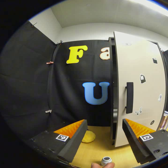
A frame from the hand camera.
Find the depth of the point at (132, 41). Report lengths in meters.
0.265 m
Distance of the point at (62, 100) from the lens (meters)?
0.946 m
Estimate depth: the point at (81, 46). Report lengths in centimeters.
96.2 cm
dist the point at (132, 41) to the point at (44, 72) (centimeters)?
99.2 cm
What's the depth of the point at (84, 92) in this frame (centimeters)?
89.7 cm
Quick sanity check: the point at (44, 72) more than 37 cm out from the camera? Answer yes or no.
Yes
